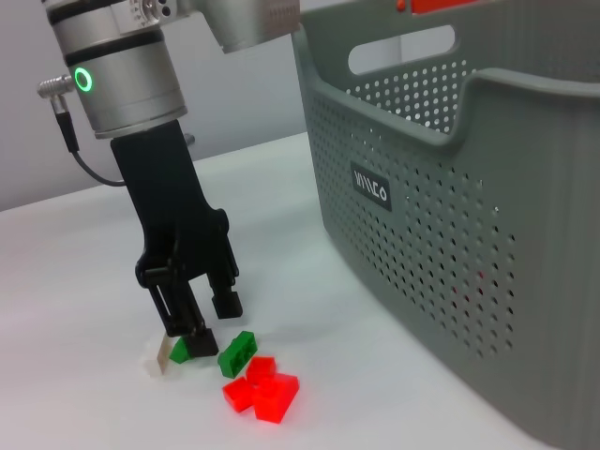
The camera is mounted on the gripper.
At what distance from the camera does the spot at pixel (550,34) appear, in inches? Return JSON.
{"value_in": 20.4}

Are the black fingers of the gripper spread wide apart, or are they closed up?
The fingers look slightly open, with a narrow gap between their tips.

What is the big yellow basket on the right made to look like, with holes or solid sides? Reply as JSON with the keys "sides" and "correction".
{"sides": "covered in small round holes", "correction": "the basket is grey, not yellow"}

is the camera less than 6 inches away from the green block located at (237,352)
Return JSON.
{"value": false}

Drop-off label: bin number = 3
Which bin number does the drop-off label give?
Bin number 3

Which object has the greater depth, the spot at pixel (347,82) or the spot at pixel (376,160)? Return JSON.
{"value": "spot at pixel (347,82)"}

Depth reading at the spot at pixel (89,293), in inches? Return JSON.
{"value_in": 20.2}

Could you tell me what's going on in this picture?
A silver and black robot arm is reaching down to a white surface where a few small colourful pieces lie. A large perforated container stands to the right, and a plain pale wall is behind.

